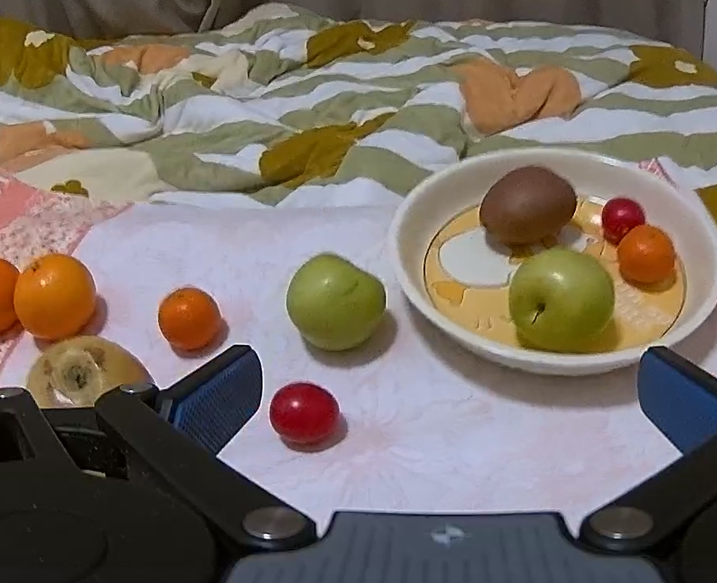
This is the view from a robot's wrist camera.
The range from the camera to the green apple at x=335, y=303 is 12.0 in.
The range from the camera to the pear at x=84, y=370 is 10.3 in.
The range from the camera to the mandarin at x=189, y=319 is 13.0 in.
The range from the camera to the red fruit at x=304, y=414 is 10.9 in.
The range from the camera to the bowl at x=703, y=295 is 11.4 in.
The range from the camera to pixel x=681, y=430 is 4.1 in.
